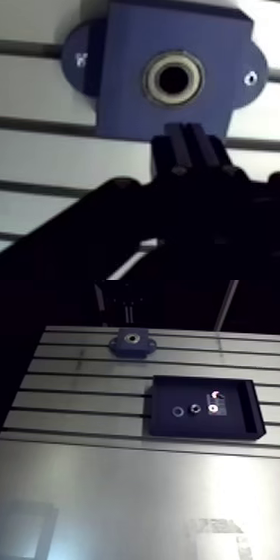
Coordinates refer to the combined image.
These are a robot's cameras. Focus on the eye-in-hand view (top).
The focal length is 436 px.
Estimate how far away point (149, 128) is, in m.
0.237
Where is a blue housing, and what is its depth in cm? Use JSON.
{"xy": [129, 52], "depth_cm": 21.9}
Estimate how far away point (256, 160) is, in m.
0.280
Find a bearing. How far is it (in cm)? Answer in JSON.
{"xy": [174, 78], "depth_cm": 22.6}
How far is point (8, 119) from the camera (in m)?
0.268
